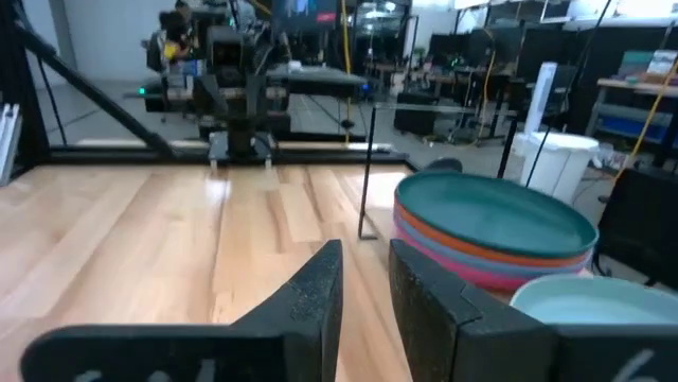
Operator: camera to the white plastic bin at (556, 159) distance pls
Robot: Close to 2.25 m.
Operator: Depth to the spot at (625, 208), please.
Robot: The depth is 1.82 m.
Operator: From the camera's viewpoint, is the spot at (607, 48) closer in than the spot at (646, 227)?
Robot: No.
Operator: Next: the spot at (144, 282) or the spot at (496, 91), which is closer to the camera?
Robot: Pretty sure it's the spot at (144, 282).
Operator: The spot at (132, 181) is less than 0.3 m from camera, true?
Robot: No.
